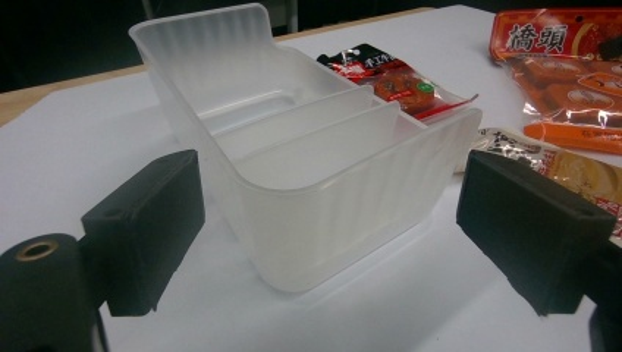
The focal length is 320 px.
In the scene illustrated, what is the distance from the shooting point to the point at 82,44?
1.726 metres

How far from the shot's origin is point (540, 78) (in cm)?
34.9

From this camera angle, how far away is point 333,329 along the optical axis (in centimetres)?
16.5

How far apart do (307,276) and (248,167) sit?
2.66 inches

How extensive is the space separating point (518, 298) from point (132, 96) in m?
0.397

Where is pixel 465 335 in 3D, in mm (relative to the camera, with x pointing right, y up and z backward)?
(80, -82, -164)

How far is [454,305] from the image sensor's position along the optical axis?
175 mm

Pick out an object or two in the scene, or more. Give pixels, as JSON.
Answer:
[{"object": "clear plastic bin", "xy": [308, 162]}]

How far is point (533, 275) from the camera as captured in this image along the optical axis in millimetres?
76

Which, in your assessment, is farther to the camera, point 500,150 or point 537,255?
point 500,150

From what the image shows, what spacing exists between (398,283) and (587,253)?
0.128 meters

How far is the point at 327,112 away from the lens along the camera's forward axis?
0.224 m

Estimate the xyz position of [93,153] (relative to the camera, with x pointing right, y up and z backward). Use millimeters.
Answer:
(-191, 20, -277)

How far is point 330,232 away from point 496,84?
0.347 meters

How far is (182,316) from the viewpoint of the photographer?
17.0 cm

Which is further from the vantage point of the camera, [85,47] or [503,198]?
[85,47]

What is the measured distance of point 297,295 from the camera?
179mm

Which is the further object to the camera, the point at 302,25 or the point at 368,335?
the point at 302,25
